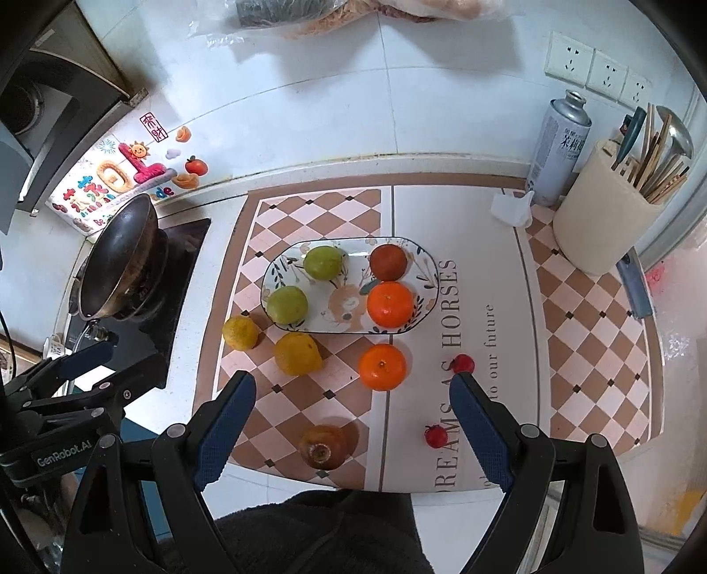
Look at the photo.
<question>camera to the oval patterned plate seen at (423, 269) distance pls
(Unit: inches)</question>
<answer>16.0 in.</answer>
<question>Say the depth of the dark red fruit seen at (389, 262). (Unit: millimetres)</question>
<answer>377 mm.</answer>
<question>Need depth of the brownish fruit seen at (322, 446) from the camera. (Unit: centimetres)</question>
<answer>30.0 cm.</answer>
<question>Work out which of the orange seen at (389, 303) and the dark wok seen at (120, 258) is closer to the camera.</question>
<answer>The orange.</answer>
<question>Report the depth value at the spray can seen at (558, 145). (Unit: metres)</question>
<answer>0.297 m.</answer>
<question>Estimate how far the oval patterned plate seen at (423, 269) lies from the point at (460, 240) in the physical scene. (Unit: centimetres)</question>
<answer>9.7 cm.</answer>
